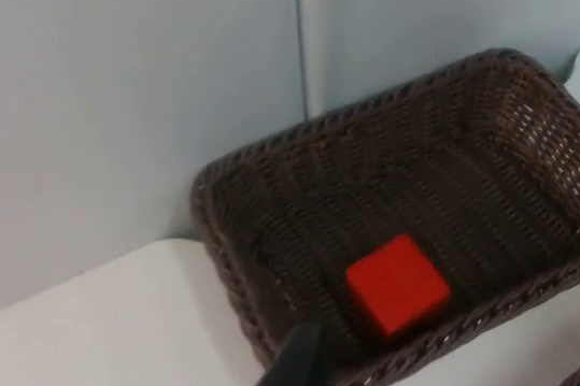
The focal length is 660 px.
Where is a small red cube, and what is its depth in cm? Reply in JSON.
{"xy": [395, 283], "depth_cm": 42.0}
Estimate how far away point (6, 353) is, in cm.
45.6
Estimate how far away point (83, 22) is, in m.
0.320
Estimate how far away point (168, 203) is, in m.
0.473
